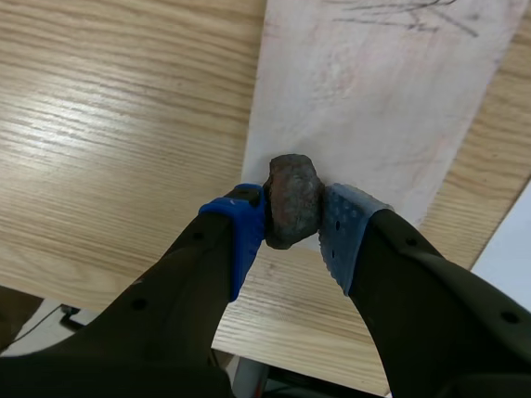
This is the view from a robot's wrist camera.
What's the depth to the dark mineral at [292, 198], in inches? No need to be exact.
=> The estimated depth of the dark mineral at [292, 198] from the camera is 5 in.
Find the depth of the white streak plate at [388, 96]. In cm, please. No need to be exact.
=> The estimated depth of the white streak plate at [388, 96] from the camera is 10 cm.
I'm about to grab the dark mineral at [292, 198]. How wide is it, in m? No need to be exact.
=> To grasp the dark mineral at [292, 198], the gripper must open about 0.02 m.
